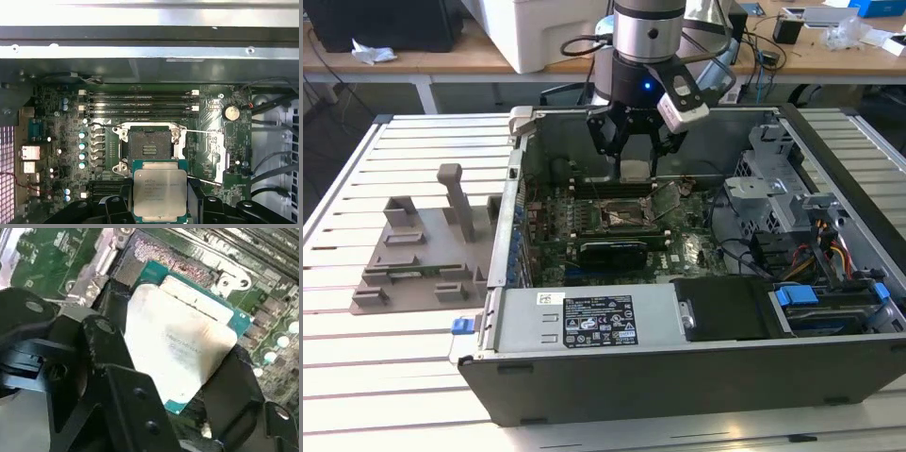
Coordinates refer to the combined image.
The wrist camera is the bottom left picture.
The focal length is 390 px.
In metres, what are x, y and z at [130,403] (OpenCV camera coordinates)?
(-0.004, 0.014, 0.084)

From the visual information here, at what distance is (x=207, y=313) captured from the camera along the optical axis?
149mm

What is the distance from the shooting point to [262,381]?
0.951 ft

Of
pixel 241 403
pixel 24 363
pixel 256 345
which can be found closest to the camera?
pixel 24 363

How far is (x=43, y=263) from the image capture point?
246mm

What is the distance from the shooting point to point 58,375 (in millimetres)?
111

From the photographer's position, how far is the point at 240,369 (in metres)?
0.14

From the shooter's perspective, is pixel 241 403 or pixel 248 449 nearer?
pixel 248 449

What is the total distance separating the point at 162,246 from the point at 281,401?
153 millimetres

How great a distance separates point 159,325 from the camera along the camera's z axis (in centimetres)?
14.5

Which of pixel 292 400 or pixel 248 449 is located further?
pixel 292 400

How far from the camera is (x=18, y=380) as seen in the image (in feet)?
0.34

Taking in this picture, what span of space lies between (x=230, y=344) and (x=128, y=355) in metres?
0.06

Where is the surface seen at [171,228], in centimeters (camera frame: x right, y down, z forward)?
(1.3, -6.6, 23.4)

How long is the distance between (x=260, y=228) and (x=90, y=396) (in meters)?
0.18

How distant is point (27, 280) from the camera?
25.2 centimetres

